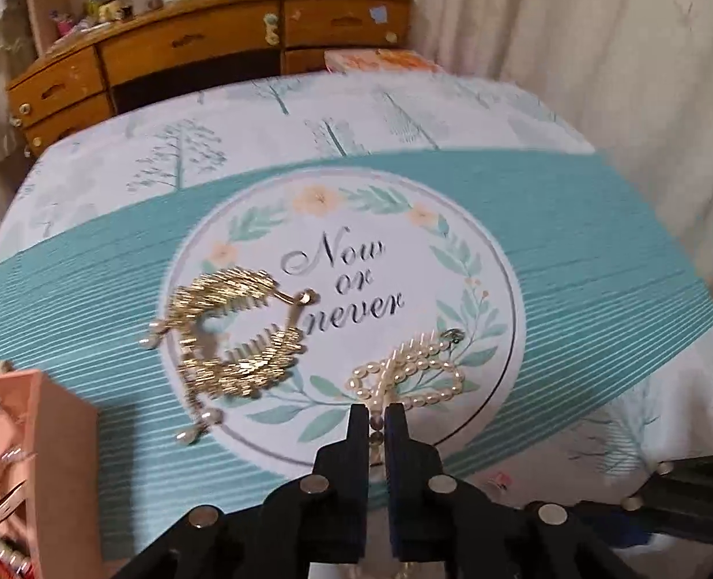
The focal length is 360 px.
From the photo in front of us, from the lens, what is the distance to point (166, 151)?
0.873 feet

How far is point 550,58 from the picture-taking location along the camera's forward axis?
1.450 ft

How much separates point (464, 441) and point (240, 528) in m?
0.11

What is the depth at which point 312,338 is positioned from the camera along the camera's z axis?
16.9cm

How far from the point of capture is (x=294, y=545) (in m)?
0.06

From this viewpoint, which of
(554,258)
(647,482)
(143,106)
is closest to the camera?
(647,482)

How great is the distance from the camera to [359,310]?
0.590ft

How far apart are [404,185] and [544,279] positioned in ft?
0.38

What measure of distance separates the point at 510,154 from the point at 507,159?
0.01 m

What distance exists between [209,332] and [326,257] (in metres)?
0.08

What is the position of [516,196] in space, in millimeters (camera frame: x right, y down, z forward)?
(123, -75, 251)

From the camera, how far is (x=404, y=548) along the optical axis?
0.209ft

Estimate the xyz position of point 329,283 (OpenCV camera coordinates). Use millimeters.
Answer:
(-14, -3, 189)

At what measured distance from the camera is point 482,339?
0.17 metres

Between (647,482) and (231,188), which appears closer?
(647,482)

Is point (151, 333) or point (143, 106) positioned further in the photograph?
point (143, 106)

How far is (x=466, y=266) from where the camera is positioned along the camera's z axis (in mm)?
203

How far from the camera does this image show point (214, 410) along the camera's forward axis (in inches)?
5.67

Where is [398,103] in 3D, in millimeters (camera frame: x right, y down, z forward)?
(41, -194, 330)

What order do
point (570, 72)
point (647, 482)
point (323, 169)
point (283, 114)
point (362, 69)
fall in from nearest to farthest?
1. point (647, 482)
2. point (323, 169)
3. point (283, 114)
4. point (570, 72)
5. point (362, 69)

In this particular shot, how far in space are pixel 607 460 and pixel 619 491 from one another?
0.067ft

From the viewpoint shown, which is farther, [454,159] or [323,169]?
[454,159]

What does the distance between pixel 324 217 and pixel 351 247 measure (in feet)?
0.10
